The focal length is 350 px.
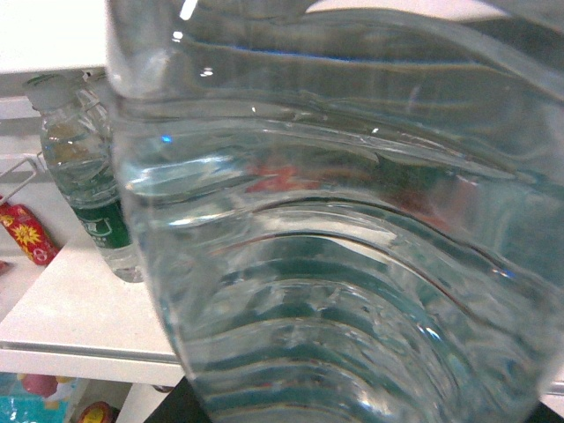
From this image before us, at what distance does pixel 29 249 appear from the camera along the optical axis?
0.743 meters

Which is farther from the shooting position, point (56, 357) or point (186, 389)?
point (56, 357)

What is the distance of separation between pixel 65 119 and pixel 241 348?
0.284 meters

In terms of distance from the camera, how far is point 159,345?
343mm

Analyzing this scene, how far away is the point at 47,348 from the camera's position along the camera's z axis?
360 millimetres

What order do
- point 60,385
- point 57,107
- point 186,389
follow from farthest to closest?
point 60,385
point 57,107
point 186,389

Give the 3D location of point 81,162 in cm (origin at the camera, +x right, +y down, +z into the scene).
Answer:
(-17.6, -4.8, 30.0)

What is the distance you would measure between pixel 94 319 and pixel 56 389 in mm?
250

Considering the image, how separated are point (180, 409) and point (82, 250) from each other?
17.75 inches

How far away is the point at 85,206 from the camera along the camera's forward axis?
1.059 ft

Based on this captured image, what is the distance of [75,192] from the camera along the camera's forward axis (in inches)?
12.36

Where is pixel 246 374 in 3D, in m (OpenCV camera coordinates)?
(-0.010, 0.036, 0.082)

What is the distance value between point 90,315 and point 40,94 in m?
0.227

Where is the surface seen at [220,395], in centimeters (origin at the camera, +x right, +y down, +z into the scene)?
(-1.4, 3.7, 7.5)

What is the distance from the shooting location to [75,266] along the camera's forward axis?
0.437 metres

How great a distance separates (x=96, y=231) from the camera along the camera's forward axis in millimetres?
343

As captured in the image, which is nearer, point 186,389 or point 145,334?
point 186,389

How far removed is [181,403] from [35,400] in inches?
23.67

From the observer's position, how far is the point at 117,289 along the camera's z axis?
1.321ft

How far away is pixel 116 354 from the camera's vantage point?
0.347 metres

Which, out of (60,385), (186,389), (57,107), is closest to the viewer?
(186,389)
